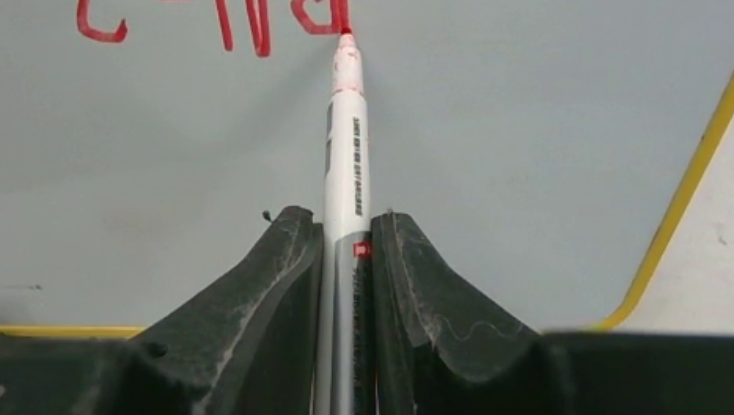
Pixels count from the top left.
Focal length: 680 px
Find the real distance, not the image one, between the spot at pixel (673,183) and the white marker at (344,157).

About 5.4 inches

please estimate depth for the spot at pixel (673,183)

About 9.4 inches

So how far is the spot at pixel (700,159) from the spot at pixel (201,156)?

About 6.6 inches

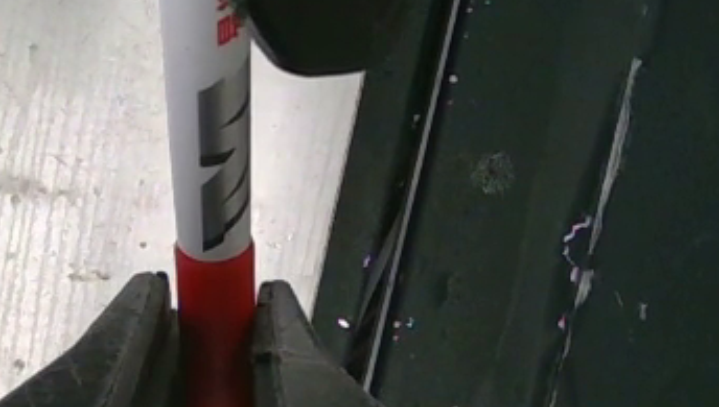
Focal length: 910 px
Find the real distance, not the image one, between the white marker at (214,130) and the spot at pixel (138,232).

About 8.1 inches

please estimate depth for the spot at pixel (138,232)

About 11.9 inches

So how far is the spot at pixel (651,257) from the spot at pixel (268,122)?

About 5.6 inches

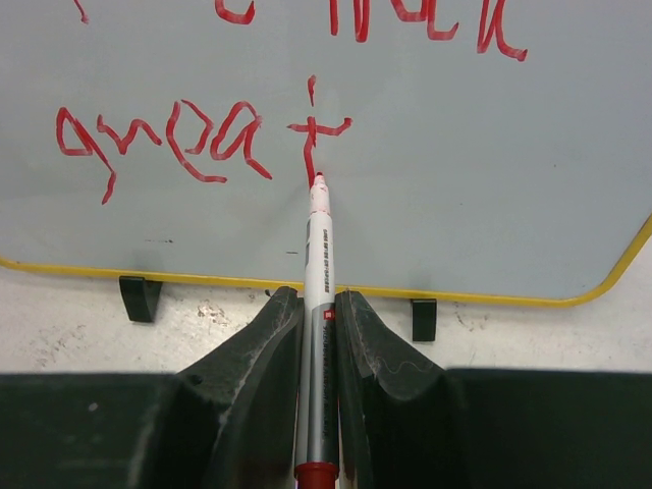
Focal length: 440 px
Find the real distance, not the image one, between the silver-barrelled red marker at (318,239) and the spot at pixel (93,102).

About 4.4 inches

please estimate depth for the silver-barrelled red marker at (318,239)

About 6.5 inches

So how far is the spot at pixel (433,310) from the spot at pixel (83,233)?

About 7.7 inches

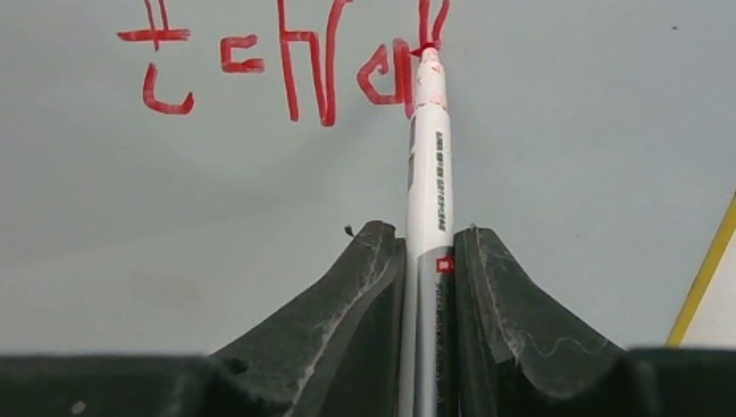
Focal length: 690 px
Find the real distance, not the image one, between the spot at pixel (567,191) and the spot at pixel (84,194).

About 6.0 inches

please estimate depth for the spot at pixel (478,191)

About 8.8 inches

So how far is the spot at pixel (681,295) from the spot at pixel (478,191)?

About 4.0 inches

